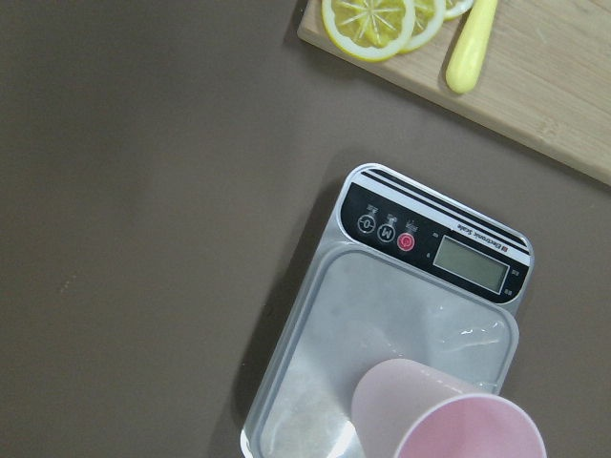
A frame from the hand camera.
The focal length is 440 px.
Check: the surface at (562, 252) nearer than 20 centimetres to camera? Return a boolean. False
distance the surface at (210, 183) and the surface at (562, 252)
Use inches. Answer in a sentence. The vector from the surface at (210, 183) to the surface at (562, 252) has a length of 10.5 inches.
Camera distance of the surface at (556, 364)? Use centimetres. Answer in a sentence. The camera is separated from the surface at (556, 364) by 33.9 centimetres.
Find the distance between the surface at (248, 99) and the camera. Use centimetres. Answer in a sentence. The range from the camera to the surface at (248, 99) is 28.3 centimetres.
